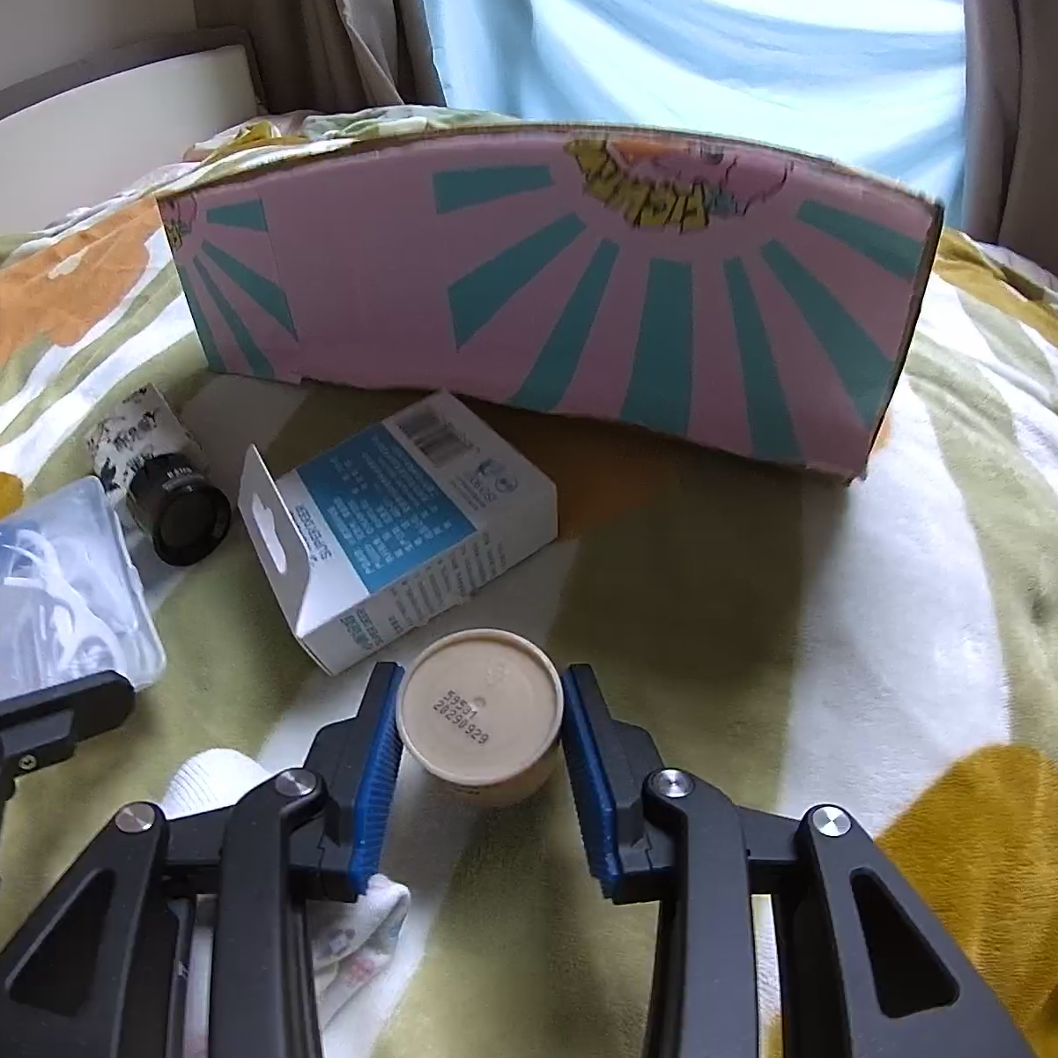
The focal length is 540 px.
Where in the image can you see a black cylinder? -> (x=184, y=516)
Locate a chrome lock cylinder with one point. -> chrome lock cylinder not visible
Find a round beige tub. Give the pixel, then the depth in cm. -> (x=479, y=710), 10.5cm
